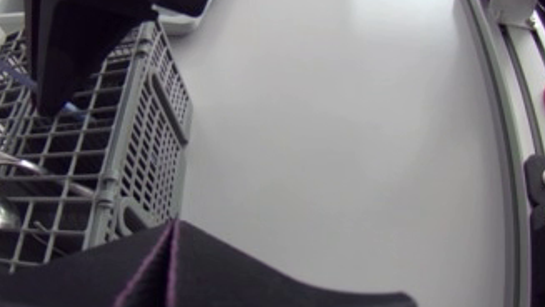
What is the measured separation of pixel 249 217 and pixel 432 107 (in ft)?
0.616

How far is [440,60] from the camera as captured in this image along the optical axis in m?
0.347

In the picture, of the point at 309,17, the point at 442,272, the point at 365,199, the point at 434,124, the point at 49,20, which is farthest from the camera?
the point at 309,17

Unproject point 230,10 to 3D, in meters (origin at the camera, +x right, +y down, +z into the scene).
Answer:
(-0.045, -0.168, 0.423)

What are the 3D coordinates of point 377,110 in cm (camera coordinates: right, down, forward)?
(9.3, -3.6, 32.2)

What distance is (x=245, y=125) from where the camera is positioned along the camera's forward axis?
1.069 ft

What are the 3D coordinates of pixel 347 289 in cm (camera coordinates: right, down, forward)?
(5.4, 9.2, 24.4)

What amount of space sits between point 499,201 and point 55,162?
1.024 feet

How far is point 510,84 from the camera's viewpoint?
0.898ft

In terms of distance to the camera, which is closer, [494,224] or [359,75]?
[494,224]

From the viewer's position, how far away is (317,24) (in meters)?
0.392

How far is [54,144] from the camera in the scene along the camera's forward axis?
0.178m

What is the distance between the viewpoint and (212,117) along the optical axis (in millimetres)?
334

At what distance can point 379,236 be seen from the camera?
262 millimetres

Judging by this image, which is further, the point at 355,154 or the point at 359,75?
the point at 359,75

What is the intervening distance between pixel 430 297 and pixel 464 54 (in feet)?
0.805

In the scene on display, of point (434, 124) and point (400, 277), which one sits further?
point (434, 124)

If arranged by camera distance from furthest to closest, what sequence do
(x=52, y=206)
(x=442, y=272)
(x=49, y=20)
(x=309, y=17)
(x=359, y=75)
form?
1. (x=309, y=17)
2. (x=359, y=75)
3. (x=442, y=272)
4. (x=52, y=206)
5. (x=49, y=20)

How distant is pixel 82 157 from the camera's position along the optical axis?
17.2 cm

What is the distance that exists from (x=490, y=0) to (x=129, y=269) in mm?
399

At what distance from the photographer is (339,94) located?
1.101 ft

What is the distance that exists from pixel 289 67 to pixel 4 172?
26.9 cm

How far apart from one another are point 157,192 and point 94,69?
101 millimetres
